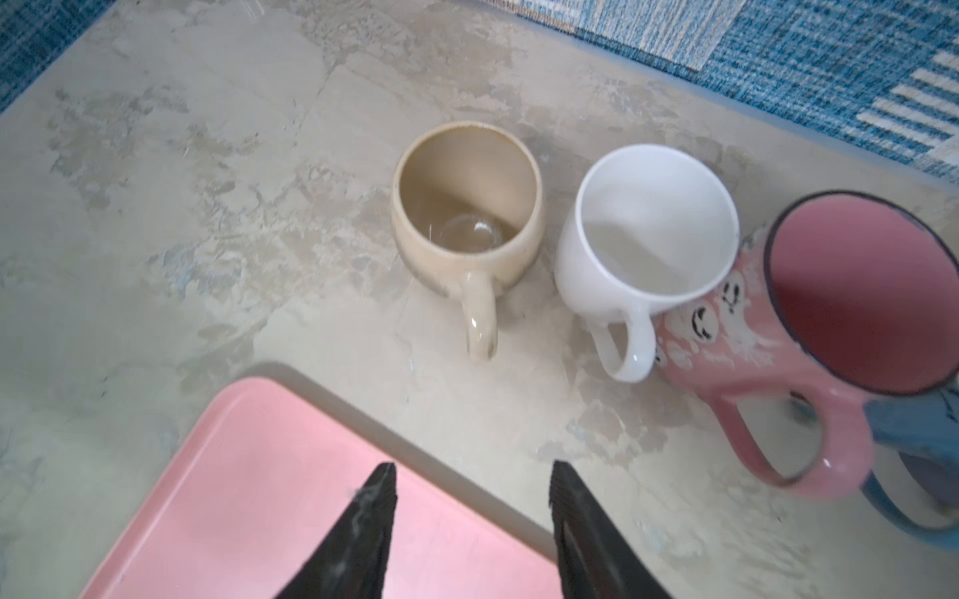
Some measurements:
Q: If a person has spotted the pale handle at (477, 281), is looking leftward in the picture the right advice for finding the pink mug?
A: No
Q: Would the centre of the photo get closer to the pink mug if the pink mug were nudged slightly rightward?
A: No
